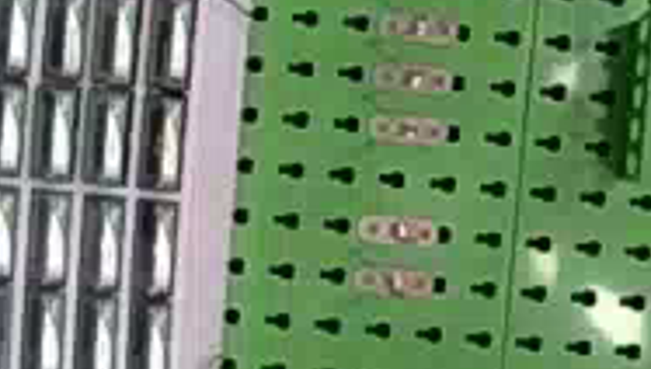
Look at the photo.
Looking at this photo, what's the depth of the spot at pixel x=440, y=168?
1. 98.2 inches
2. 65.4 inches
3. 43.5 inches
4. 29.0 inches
4
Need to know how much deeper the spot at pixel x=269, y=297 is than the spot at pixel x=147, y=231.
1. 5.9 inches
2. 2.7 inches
1
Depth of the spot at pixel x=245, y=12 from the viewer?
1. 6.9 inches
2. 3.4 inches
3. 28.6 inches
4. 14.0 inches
3
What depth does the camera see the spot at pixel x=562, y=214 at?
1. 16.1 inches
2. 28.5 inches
2
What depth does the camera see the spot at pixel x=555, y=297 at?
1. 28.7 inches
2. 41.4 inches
1
